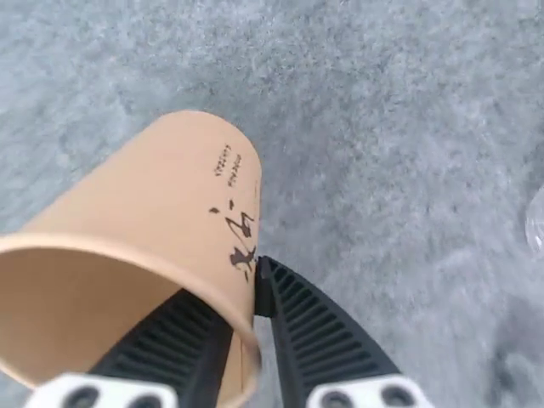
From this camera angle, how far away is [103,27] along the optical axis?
0.22 meters

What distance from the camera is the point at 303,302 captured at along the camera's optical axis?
0.11 meters

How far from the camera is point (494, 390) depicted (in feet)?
0.69

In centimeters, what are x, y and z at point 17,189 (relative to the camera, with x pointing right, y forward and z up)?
(-14.7, 21.5, 0.9)

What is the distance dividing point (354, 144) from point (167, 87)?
0.11 meters

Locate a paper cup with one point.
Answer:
(154, 213)

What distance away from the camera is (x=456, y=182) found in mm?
216

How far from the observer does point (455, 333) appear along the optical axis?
0.693ft

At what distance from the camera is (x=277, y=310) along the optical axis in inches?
4.05

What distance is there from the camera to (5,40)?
0.22 metres

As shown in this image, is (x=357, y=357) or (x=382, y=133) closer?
(x=357, y=357)

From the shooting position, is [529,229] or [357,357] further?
[529,229]

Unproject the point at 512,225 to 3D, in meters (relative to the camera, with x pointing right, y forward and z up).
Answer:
(0.129, 0.215, -0.012)

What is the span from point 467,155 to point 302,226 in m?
0.10

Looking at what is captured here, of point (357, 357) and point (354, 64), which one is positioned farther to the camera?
point (354, 64)

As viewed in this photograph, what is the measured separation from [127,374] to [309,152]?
158mm

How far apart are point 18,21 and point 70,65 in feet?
0.14

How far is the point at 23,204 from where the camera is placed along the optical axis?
0.21m
